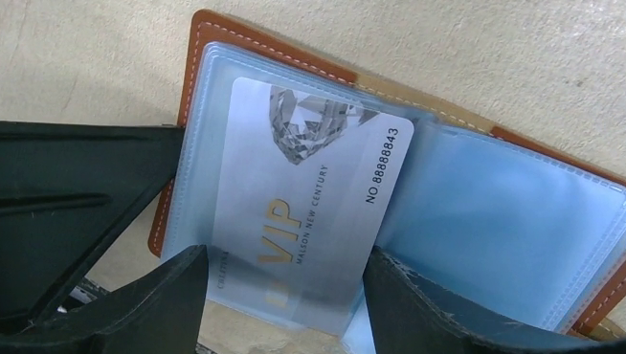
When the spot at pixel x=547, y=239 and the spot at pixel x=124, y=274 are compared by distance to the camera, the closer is the spot at pixel x=547, y=239.
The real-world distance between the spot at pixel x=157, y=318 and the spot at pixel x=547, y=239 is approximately 10.9 cm.
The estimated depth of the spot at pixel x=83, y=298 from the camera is 22.1 cm.
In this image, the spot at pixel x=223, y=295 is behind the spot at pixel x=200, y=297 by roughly 2.6 cm.
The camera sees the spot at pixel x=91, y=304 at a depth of 8.4 cm.
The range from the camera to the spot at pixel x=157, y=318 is 8.8 cm.
